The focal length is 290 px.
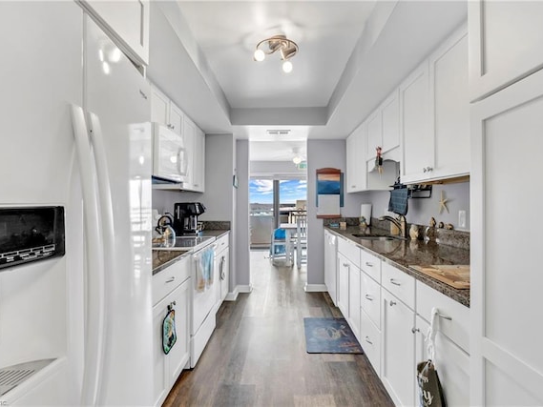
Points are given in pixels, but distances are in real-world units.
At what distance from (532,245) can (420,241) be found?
1900mm

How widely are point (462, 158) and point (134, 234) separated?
1.55 m

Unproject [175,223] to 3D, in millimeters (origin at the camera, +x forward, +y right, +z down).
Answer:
(3280, -1076, 224)

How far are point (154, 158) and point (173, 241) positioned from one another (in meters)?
0.81

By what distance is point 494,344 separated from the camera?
2.43 ft

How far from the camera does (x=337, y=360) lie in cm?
228

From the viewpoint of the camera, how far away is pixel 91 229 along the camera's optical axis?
67 cm

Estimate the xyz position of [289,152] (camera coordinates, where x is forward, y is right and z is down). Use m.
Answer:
(6.25, 0.39, -1.09)

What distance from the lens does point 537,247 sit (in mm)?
624

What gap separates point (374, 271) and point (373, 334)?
1.50ft

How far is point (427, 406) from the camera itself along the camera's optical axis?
114cm

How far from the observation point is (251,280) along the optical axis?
15.7 feet

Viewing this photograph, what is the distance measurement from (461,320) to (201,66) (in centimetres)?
228

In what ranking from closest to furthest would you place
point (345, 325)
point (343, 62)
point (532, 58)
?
point (532, 58) < point (343, 62) < point (345, 325)

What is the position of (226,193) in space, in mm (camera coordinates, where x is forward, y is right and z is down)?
(3893, -596, -127)

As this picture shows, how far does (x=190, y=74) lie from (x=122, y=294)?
179 centimetres

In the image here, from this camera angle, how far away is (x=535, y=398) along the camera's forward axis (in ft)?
2.03

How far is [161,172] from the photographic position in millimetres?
2114

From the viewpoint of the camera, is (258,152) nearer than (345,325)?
No

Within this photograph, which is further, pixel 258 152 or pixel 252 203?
pixel 252 203

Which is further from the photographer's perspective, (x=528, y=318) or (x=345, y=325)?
(x=345, y=325)

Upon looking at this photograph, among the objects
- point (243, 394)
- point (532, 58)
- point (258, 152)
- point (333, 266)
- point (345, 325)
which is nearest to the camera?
point (532, 58)

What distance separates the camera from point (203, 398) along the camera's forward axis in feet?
6.12
